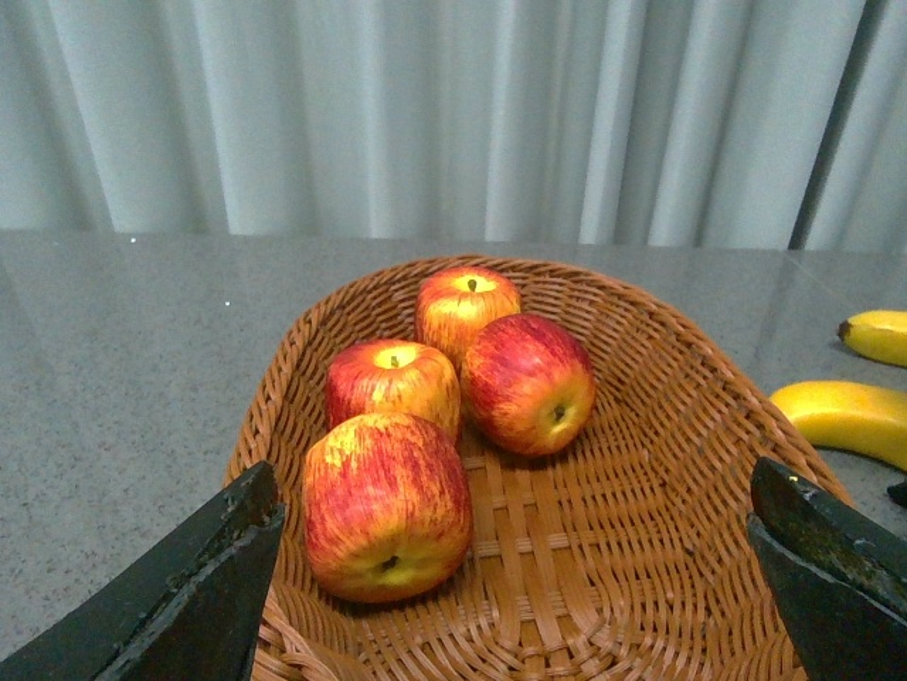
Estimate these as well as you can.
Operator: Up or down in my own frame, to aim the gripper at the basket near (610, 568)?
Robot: You'd move down.
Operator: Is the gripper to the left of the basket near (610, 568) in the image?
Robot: Yes.
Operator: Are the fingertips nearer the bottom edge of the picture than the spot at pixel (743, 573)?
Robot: No.
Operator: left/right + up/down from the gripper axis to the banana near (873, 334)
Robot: It's 30.6 centimeters to the right and 13.0 centimeters down.
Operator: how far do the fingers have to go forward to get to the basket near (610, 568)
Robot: Roughly 9.0 centimeters ahead of the tips.
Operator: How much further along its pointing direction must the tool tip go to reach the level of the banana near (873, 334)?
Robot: I'd say 29.0 centimeters.
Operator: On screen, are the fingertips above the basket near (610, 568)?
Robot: Yes.
